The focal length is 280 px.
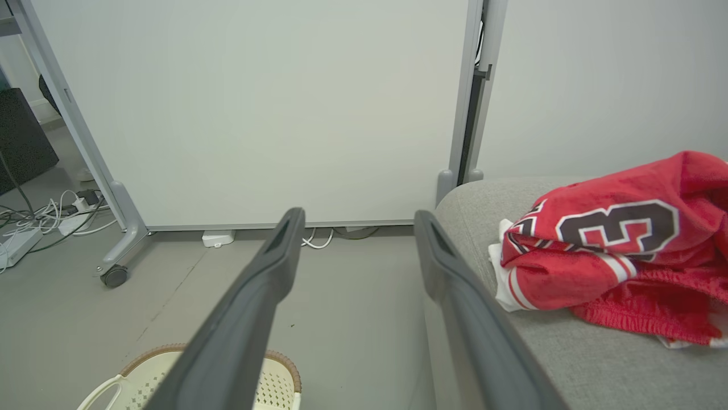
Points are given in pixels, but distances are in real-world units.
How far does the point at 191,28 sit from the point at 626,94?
1.00 m

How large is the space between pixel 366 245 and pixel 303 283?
22.8 centimetres

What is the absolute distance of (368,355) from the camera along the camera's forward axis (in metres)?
0.58

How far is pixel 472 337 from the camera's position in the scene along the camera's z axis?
64mm

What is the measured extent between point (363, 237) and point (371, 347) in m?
0.36

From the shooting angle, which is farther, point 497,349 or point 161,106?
point 161,106

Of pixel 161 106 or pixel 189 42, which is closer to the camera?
pixel 189 42

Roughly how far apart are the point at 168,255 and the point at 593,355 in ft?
3.38

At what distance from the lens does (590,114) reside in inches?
25.66

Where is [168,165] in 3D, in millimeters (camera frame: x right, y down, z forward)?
(-535, -103, 759)

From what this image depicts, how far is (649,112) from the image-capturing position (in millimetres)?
635

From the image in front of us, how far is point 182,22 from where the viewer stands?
1.895 ft

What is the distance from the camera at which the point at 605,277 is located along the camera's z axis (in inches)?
7.84

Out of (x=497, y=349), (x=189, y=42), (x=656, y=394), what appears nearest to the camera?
(x=497, y=349)

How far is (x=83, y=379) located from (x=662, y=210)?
3.099ft

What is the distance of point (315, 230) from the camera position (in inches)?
36.98

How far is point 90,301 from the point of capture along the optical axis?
720 mm

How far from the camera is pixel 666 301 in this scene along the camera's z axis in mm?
209

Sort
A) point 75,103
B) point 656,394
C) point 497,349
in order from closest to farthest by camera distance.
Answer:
point 497,349
point 656,394
point 75,103

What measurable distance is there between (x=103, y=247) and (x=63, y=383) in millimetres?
510

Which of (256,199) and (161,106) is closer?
(161,106)

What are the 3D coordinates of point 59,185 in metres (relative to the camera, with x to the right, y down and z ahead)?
(-1.614, -0.092, 1.408)

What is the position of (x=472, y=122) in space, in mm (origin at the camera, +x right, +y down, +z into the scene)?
(279, -200, 689)
